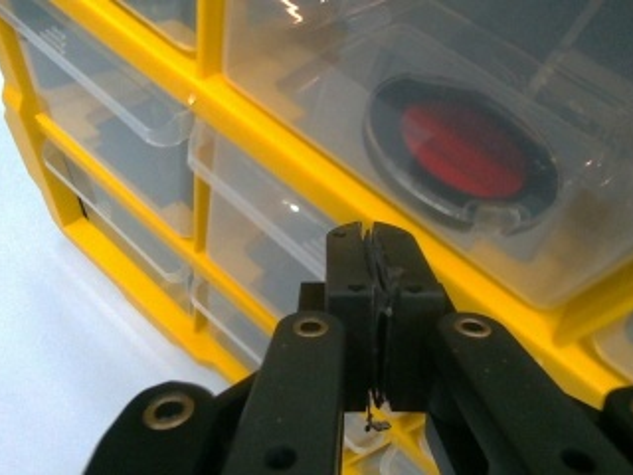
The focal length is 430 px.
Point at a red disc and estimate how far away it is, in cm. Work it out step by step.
Location: (459, 143)
Endpoints: (401, 116), (525, 178)
Size in the image = sqrt((525 - 401)^2 + (178 - 116)^2) = 139 px
Physical size: about 3.1 cm
Distance from the camera = focal length * physical size / size in the image = 430 * 3.1 / 139 = 9.6 cm
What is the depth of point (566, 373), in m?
0.10
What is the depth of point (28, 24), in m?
0.15
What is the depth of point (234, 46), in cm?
11.9
